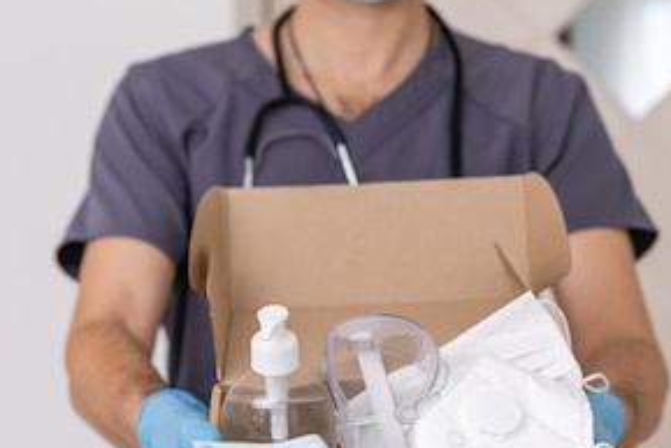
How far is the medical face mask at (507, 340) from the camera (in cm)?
100.3
